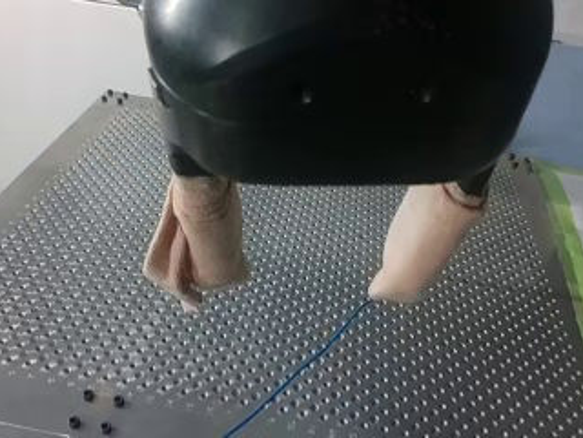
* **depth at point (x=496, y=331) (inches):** 26.2
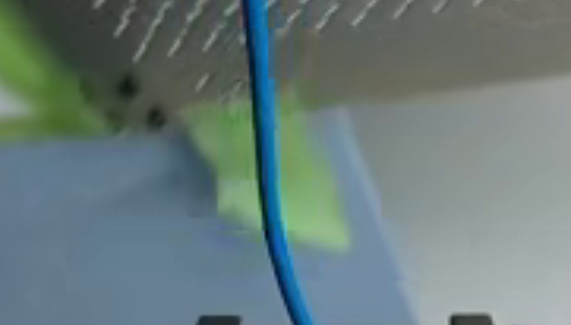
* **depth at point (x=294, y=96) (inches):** 20.8
